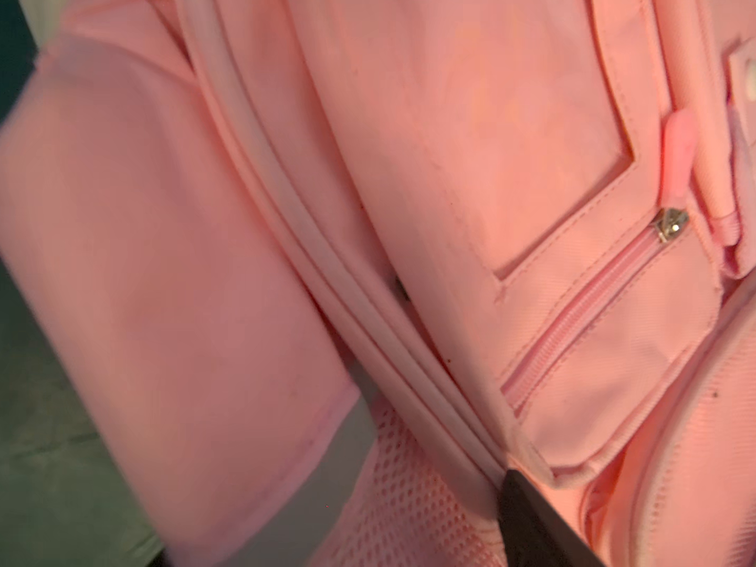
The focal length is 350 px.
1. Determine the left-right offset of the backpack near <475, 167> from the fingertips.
Right by 2.8 cm.
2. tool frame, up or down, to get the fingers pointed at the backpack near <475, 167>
Up.
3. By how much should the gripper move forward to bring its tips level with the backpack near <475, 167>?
3.6 cm.
